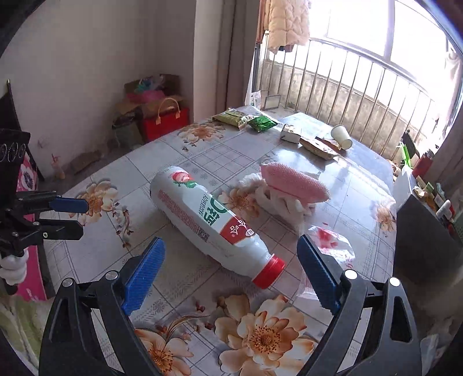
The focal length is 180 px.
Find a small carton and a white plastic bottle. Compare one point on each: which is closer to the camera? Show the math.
Small carton: at (291, 134), depth ≈ 42.8 cm
White plastic bottle: at (202, 213), depth ≈ 19.3 cm
Depths: 19.3 < 42.8
Closer: white plastic bottle
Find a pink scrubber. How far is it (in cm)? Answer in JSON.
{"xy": [292, 182], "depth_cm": 22.8}
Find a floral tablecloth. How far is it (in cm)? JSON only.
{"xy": [179, 292], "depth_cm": 18.0}
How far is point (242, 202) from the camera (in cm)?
28.7
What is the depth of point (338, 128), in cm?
56.3
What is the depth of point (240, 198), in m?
0.292
